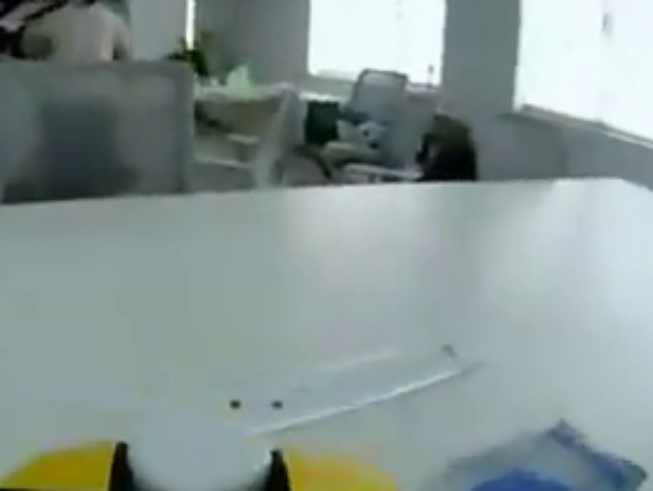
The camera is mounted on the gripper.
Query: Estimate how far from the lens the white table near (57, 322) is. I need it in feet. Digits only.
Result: 1.4
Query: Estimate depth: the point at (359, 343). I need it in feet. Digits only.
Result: 1.5
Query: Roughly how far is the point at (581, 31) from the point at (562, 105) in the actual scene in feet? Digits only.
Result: 1.4
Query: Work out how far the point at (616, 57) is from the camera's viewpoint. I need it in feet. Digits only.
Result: 7.0
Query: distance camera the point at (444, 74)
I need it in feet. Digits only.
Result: 10.3
